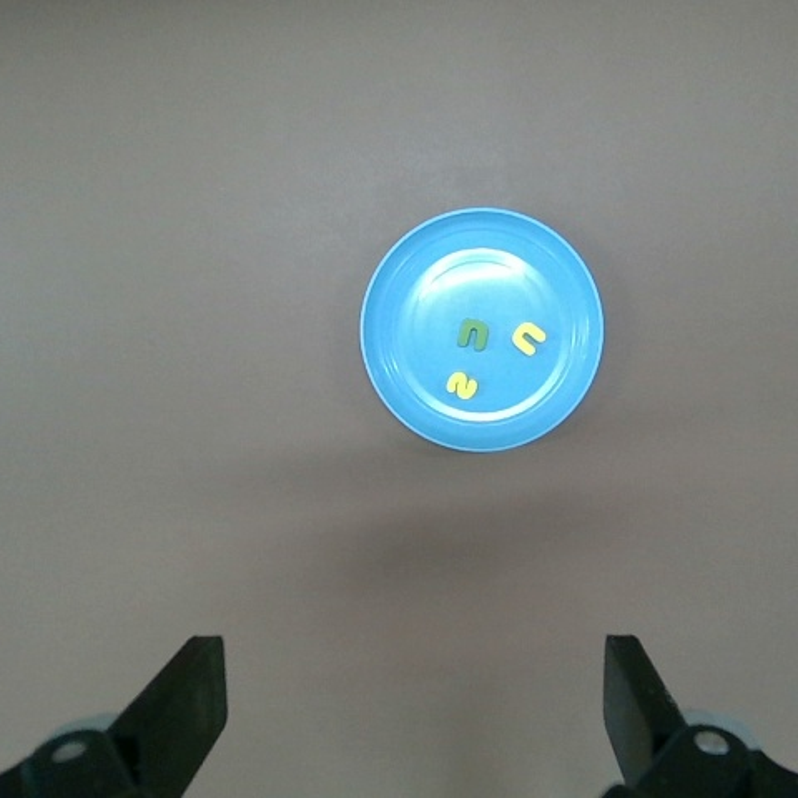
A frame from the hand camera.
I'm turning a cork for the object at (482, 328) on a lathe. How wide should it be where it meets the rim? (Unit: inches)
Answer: roughly 7.4 inches
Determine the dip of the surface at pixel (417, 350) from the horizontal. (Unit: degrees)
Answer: roughly 6°
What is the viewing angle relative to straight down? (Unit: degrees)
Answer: roughly 9°
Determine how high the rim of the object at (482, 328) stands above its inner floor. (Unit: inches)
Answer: roughly 0.7 inches
